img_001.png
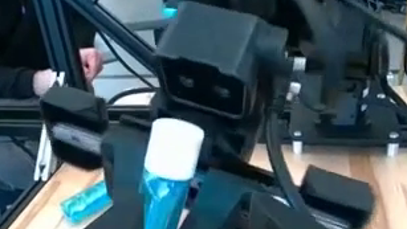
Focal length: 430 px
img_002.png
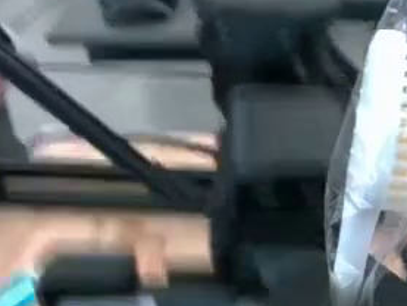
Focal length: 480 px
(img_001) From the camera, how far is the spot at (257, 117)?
0.223 m
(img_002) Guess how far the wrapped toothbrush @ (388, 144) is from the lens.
0.075 m
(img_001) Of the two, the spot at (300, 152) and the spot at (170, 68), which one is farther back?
the spot at (300, 152)
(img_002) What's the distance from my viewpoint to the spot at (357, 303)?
0.078 m
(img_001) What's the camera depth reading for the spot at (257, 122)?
0.227 m
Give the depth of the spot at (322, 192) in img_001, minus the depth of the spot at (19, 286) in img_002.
-0.260 m
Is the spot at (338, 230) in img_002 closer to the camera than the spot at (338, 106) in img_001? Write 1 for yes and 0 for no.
1
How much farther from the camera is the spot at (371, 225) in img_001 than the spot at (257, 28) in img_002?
0.219 m
